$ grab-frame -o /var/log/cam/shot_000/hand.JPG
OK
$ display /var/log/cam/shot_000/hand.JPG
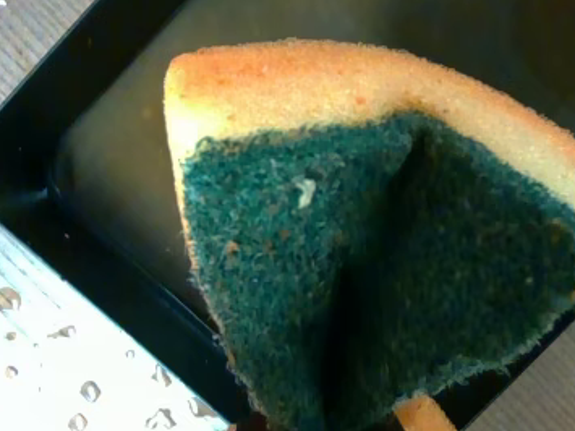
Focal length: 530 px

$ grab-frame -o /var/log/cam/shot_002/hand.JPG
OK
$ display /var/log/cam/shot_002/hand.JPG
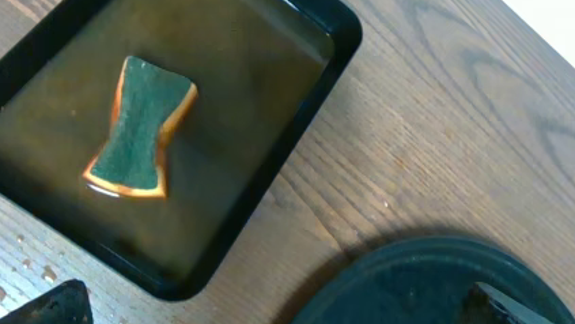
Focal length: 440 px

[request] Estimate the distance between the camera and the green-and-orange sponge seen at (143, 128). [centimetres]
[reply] Approx. 29.8 cm.
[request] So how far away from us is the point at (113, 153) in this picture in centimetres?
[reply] Approx. 28.6 cm.
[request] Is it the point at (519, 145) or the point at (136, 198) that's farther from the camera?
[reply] The point at (519, 145).
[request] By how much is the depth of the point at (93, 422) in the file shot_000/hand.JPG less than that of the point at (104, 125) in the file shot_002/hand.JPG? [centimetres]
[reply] 8.5 cm.
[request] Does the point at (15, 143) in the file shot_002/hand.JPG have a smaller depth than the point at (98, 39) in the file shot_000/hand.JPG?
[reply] No.
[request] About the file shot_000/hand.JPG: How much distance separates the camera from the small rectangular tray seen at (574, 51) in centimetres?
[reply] Approx. 20.0 cm.
